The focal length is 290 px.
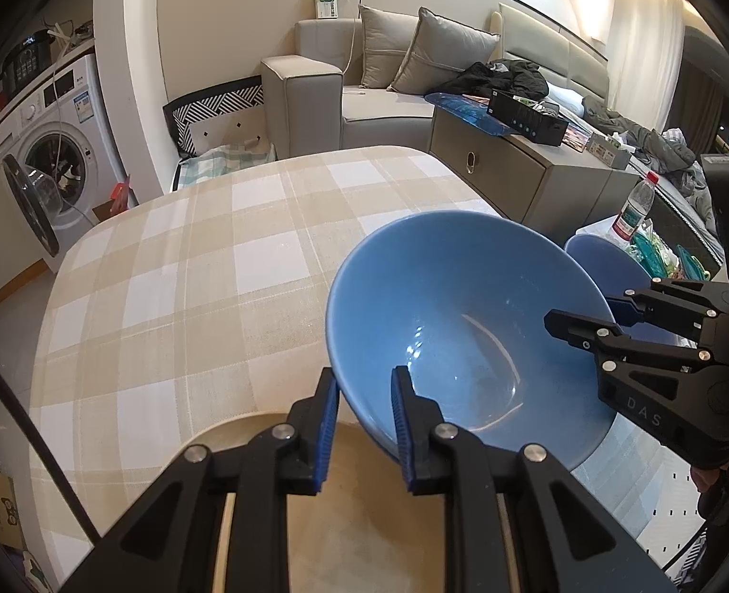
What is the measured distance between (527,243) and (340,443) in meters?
0.187

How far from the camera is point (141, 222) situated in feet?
1.128

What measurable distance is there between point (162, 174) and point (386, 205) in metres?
1.139

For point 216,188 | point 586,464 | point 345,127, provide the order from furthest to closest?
1. point 345,127
2. point 216,188
3. point 586,464

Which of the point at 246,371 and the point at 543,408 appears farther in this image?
the point at 246,371

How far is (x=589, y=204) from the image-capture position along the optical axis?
64.0cm

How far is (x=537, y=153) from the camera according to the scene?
476mm

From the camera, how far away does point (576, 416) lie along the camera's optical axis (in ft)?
0.421

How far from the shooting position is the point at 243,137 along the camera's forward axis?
53.92 inches

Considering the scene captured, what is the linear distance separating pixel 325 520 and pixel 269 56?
171.8cm

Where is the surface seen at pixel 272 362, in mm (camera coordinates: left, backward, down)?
(78, -233, 56)

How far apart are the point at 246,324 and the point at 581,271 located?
275 mm

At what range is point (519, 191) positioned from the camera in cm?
56.5

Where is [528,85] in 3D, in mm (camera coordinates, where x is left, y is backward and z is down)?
(-781, -954, -1012)

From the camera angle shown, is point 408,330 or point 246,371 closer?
point 408,330

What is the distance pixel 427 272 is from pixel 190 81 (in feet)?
5.396

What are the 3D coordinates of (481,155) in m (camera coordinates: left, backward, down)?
(-0.293, -0.633, -0.357)

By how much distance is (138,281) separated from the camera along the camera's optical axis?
27.6cm

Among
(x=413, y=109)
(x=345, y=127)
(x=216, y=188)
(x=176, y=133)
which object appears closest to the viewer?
(x=216, y=188)

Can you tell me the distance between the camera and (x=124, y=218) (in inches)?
13.89

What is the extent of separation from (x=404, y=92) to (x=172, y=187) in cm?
116.0

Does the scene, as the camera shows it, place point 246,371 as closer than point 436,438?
No

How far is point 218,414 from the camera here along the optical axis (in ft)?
0.655
